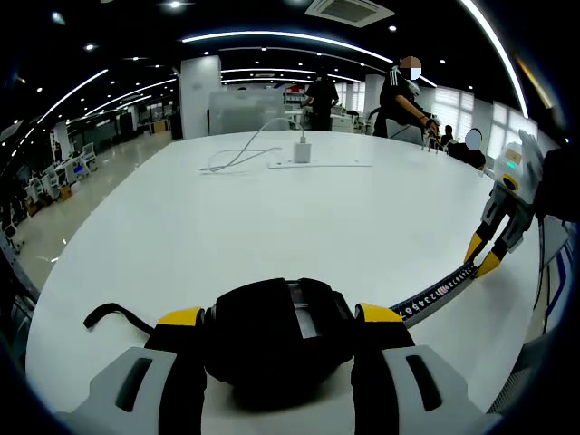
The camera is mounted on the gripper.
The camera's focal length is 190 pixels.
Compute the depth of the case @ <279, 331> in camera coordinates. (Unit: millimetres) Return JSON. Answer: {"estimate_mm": 66}
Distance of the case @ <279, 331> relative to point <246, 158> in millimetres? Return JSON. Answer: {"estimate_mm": 520}
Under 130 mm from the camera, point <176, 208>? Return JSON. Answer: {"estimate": false}
